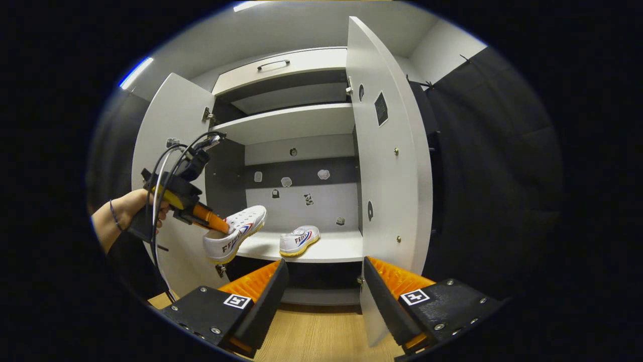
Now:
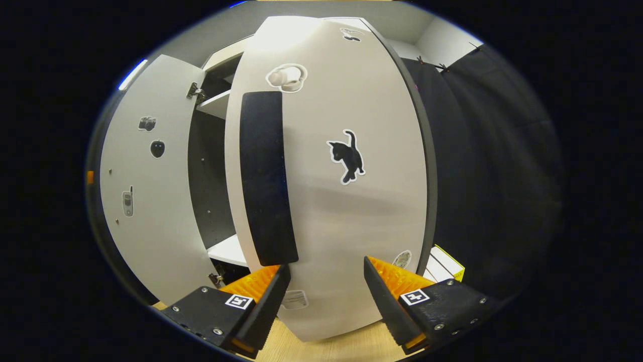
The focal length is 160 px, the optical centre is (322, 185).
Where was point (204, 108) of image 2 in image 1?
[216, 131]
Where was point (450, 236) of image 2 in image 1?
hidden
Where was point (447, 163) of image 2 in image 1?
hidden
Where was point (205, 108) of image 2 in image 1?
[217, 132]
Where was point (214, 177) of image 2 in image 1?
[223, 188]
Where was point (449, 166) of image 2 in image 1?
hidden
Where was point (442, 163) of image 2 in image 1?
hidden
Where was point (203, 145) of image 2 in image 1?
[215, 162]
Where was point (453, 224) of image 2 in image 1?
hidden
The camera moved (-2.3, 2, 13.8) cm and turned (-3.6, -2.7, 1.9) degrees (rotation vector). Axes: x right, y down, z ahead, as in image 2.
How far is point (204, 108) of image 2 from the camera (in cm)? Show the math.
In image 1: (216, 131)
Lens distortion: too large to triangulate
Depth by eye ≈ 31.5 cm
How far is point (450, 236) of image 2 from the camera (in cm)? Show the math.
In image 1: hidden, so can't triangulate
Depth by eye ≈ 51.1 cm
